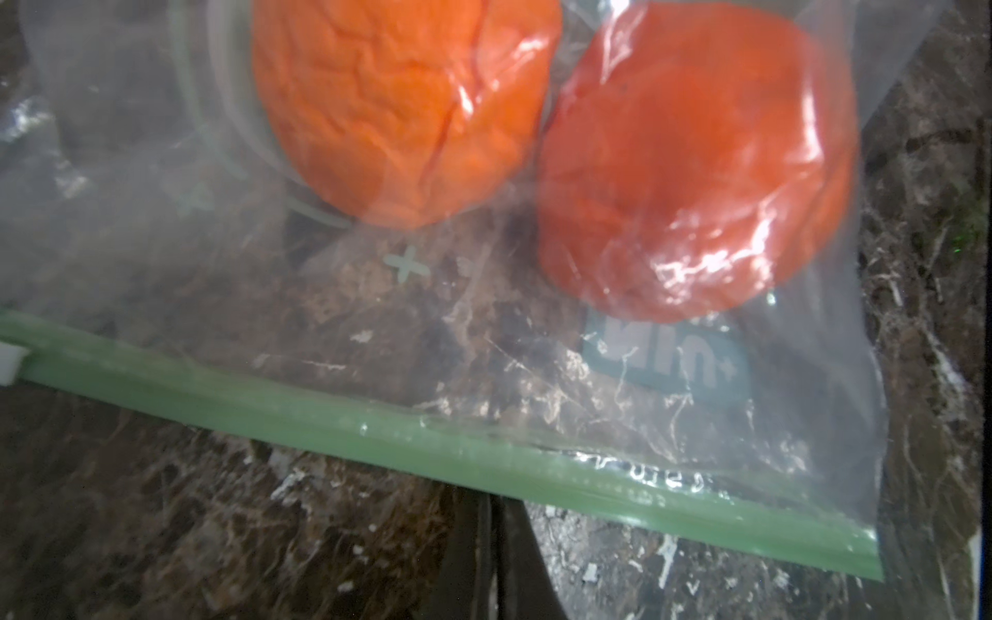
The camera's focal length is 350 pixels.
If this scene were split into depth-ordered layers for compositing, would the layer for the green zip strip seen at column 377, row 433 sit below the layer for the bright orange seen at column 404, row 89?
Yes.

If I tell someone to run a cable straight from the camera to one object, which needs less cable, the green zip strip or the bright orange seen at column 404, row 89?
The bright orange.

